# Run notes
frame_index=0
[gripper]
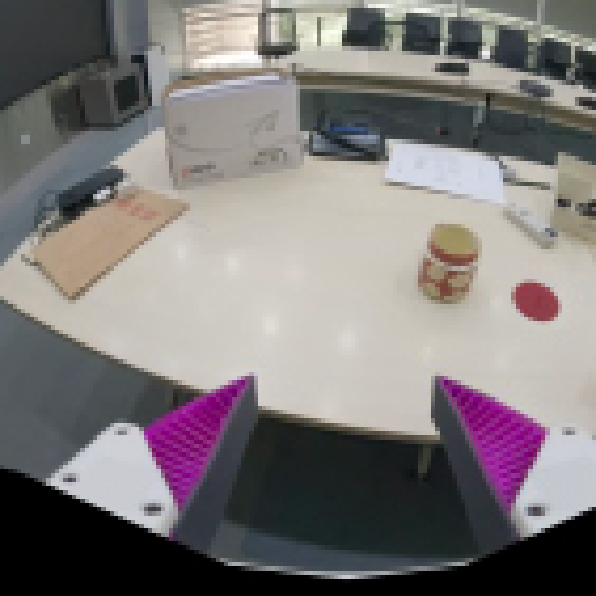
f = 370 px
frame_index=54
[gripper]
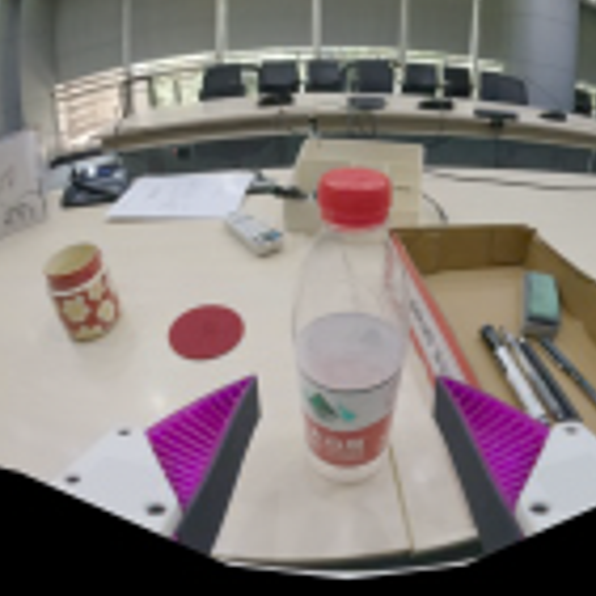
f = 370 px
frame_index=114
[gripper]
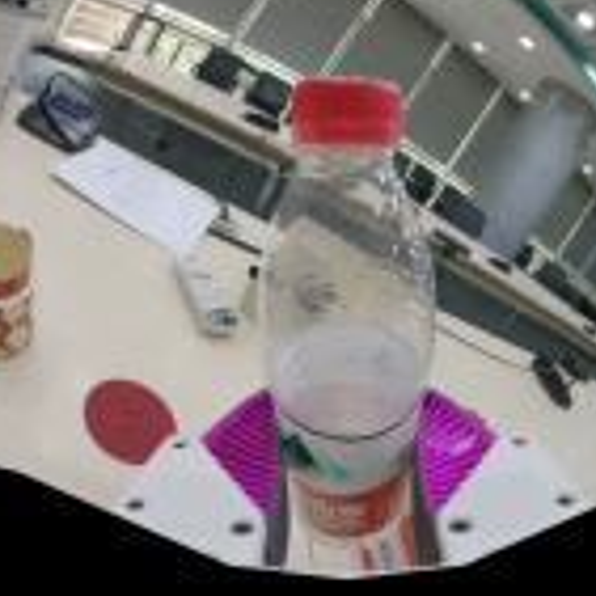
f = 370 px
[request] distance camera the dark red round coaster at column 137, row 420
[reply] 0.302 meters
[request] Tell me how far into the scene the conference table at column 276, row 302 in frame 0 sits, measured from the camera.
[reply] 0.566 meters
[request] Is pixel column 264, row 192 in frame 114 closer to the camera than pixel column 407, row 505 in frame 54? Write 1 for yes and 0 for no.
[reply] 0
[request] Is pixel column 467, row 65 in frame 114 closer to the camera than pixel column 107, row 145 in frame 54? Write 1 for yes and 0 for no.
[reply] 0
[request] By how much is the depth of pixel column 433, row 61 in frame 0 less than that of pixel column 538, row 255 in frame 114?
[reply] 4.168 meters
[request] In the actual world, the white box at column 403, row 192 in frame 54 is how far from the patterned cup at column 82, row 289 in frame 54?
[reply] 0.478 meters
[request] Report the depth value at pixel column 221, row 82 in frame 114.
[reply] 3.822 meters
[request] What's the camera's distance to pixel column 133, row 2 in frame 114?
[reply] 3.275 meters
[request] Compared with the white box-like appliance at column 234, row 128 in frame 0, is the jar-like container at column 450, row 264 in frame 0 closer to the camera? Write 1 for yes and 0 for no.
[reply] 1
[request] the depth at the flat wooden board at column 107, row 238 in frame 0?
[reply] 0.698 meters
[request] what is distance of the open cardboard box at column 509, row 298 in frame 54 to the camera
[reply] 0.426 meters
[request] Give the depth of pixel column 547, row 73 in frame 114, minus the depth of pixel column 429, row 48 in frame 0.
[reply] -0.568 meters
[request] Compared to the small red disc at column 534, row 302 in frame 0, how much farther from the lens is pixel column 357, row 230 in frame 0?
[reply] 0.163 meters
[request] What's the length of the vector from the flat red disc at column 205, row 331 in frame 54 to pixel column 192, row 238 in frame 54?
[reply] 0.239 meters
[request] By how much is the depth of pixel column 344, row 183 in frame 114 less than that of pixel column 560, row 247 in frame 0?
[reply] 0.525 meters
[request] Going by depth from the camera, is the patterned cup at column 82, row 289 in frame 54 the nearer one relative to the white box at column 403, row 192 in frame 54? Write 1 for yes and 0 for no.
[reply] 1
